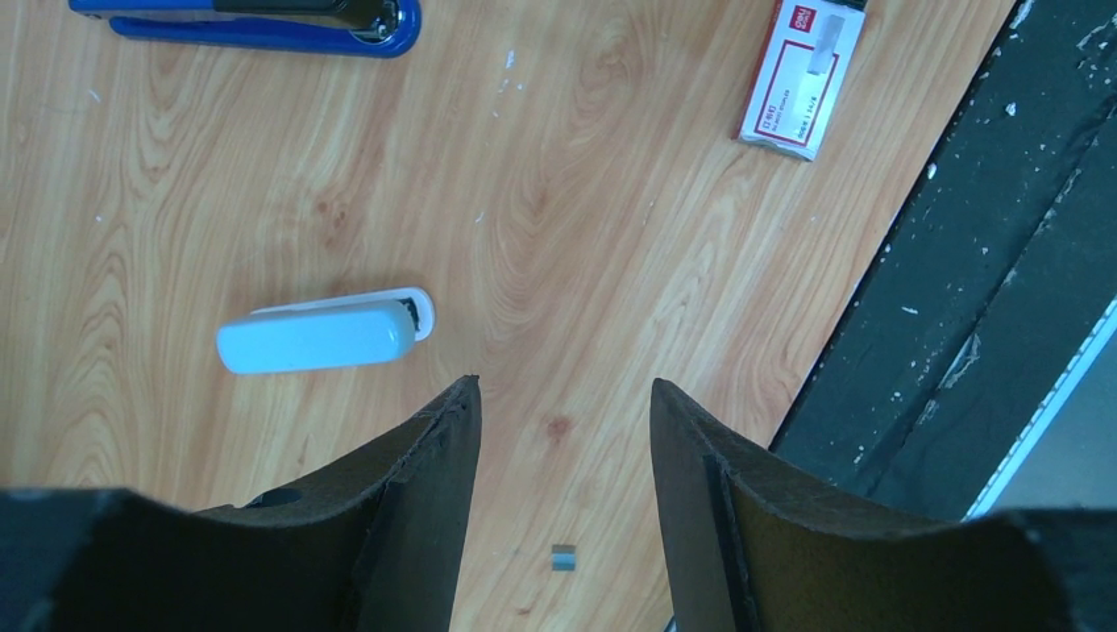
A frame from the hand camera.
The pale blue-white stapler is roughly 1.4 inches across.
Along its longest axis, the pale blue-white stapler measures 4.3 inches.
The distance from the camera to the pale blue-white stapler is 10.7 inches.
